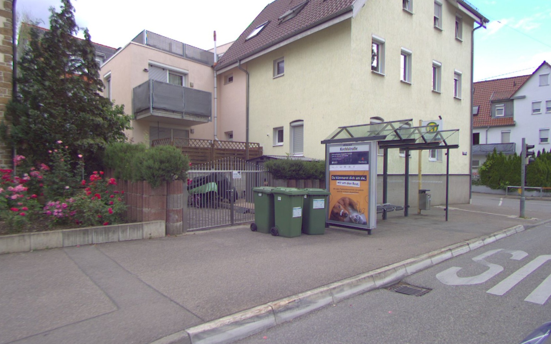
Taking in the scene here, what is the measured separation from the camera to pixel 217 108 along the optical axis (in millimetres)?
19219

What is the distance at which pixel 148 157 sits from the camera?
7368mm

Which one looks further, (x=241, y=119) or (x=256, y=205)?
(x=241, y=119)

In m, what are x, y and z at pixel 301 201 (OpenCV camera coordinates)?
(0.58, 0.63, 7.74)

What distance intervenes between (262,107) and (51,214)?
38.0 feet

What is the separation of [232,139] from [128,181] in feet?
35.0

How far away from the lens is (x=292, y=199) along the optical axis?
24.9ft

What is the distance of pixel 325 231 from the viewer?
842 centimetres

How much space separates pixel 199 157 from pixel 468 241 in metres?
10.1

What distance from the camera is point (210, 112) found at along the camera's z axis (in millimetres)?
16111

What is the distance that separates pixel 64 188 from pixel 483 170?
105 feet

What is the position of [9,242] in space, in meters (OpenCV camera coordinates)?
(-4.41, 1.12, 5.33)

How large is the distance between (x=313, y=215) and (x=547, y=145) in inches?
1525

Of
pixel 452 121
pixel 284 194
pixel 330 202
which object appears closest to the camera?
pixel 284 194

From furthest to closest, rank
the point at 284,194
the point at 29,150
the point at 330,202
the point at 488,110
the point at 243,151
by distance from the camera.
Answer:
the point at 488,110 > the point at 243,151 > the point at 29,150 > the point at 330,202 > the point at 284,194

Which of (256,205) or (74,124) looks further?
(74,124)

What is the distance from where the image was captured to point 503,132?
3852cm

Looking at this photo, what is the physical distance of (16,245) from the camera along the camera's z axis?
539 centimetres

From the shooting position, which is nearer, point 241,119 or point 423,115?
point 423,115

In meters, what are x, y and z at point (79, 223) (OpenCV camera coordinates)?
(-4.10, 1.03, 6.87)

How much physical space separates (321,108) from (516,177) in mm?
23554

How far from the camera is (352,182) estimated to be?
8.58 meters

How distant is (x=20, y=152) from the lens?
31.2 feet
